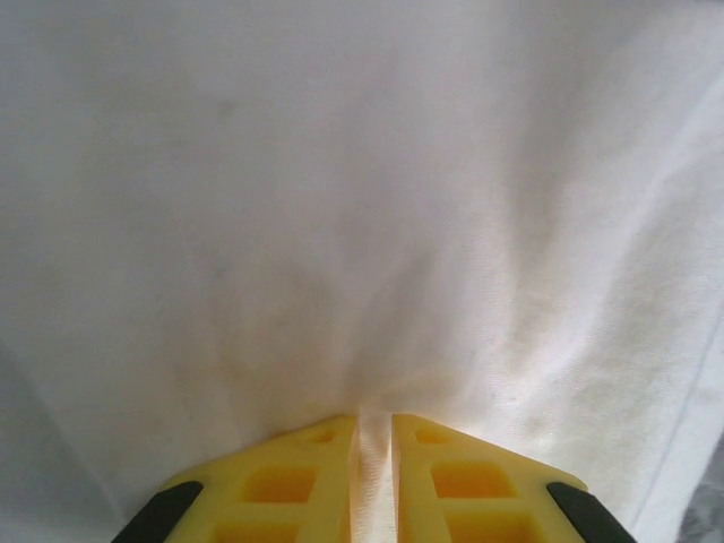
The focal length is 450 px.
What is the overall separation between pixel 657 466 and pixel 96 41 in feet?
0.67

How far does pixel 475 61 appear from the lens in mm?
82

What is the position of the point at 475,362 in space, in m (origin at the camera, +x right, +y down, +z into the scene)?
(0.025, 0.021, 0.102)

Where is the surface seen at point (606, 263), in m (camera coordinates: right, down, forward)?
(0.064, -0.002, 0.118)

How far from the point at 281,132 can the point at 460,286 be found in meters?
0.05

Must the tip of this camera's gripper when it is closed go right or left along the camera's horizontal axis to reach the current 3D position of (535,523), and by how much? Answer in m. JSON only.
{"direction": "right", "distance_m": 0.020}

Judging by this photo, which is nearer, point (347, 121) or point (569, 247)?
point (347, 121)

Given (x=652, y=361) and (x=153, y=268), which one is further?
(x=652, y=361)

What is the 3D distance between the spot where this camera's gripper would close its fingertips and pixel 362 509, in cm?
2.1

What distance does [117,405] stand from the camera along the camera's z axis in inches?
2.69

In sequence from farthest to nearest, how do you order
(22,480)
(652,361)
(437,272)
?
1. (652,361)
2. (437,272)
3. (22,480)

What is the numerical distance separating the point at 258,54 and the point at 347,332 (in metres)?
0.05

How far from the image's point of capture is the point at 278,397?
0.269 ft

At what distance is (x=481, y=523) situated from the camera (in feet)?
0.19

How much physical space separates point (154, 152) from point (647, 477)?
0.622ft

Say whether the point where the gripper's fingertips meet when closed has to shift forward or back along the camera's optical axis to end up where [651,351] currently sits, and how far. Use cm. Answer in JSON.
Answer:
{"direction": "forward", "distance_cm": 4.2}

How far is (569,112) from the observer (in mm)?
98

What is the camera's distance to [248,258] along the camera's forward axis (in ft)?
0.24

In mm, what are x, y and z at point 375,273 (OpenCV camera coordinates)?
(1, 0, 85)

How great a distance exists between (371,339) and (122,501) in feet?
0.17

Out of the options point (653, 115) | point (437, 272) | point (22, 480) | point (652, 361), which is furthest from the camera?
point (652, 361)

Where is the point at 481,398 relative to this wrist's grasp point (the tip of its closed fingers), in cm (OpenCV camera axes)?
(2.6, -0.5, 1.3)

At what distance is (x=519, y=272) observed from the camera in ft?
0.33

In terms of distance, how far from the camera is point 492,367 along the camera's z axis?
10.5 cm

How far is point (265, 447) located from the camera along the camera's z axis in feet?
0.24

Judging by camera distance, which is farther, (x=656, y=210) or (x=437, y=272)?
(x=656, y=210)

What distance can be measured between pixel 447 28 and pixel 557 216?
0.05 meters
